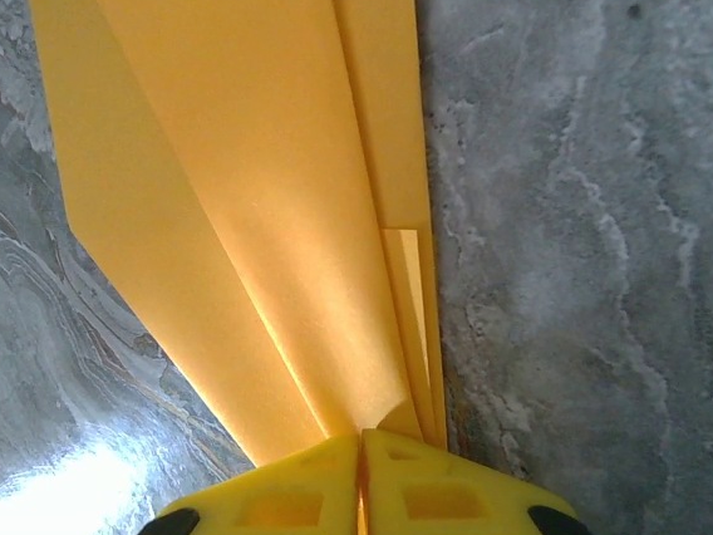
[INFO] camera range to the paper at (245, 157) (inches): 3.5
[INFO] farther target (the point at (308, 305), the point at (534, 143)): point at (308, 305)
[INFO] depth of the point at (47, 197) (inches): 5.2
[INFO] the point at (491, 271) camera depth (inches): 2.9
